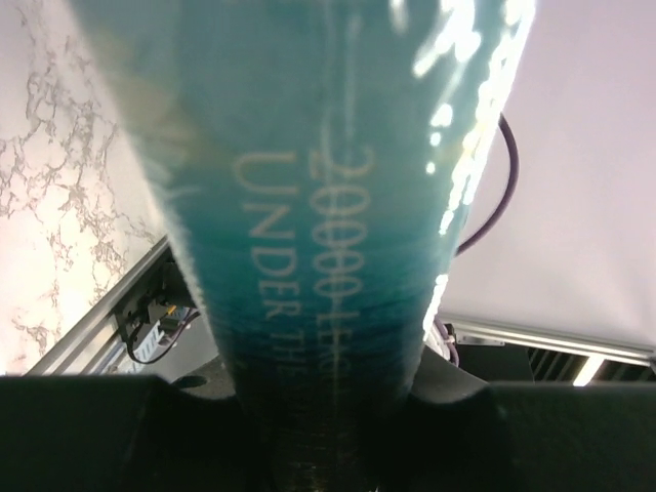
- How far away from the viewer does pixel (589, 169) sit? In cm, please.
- roughly 68.4 centimetres
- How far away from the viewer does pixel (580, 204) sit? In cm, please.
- roughly 72.1 centimetres
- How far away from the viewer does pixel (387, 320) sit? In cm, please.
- roughly 6.1 centimetres
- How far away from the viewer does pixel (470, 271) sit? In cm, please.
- roughly 83.5 centimetres
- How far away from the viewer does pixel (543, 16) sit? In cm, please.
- roughly 56.6 centimetres
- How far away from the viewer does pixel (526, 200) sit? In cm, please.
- roughly 73.2 centimetres
